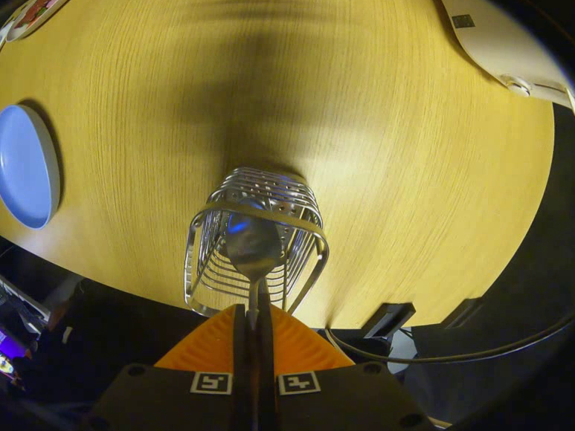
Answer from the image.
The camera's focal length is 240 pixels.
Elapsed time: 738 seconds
Let me know the depth of the spot at pixel 225,386. Measure in centimeters. Answer in a sentence.
Answer: In camera coordinates, the spot at pixel 225,386 has a depth of 5.7 centimeters.
Could you estimate how far the spot at pixel 66,171 is from the camera (centimeters)? Answer in a sentence.
Answer: The estimated depth of the spot at pixel 66,171 from the camera is 20.0 centimeters.
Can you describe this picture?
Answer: A gripper with orange fingers holds a metal spoon over a wire basket on a light wooden table, with a blue dish off to the left.
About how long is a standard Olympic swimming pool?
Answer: 50 metres
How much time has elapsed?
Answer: 738 seconds
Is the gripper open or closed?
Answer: The gripper is closed around the handle of a spoon.
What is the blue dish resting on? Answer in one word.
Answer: Table
How far into the scene is the table at 370,122, counting from the camera (centimeters)? Answer in a sentence.
Answer: In this image, the depth of the table at 370,122 is roughly 17.8 centimeters.
